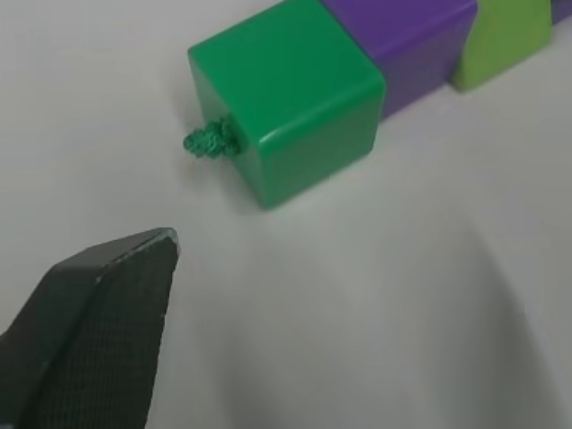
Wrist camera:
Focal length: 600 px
The spot at pixel x=398, y=234 is at a depth of 14.4 centimeters.
In this photo, of the spot at pixel x=77, y=377 and the spot at pixel x=267, y=425, the one closer to the camera is the spot at pixel x=77, y=377.
The estimated depth of the spot at pixel x=554, y=390 from the camera is 12.6 centimeters.
As the crow flies, the spot at pixel x=77, y=377 to the spot at pixel x=122, y=296 is 1.4 centimeters.
Looking through the camera, the spot at pixel x=122, y=296 is about 7.9 centimeters away.
Straight-line distance, the spot at pixel x=455, y=61 to the spot at pixel x=267, y=425: 10.0 centimeters.
The spot at pixel x=455, y=61 lies at roughly 15.4 centimeters from the camera.
The camera's distance to the spot at pixel x=427, y=63 comes out to 14.6 centimeters.
